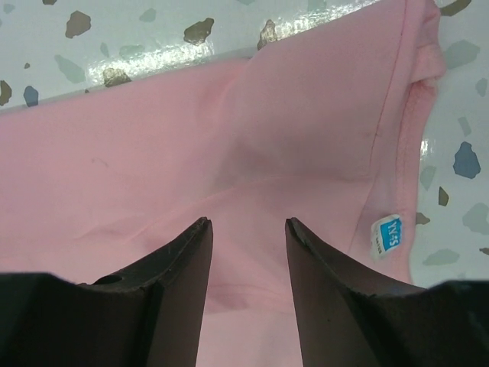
Forward gap along the tool axis between gripper tips and the pink cloth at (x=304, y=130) (cm)? Leave out the unit.
5
left or right of the jaws: the pink cloth
right
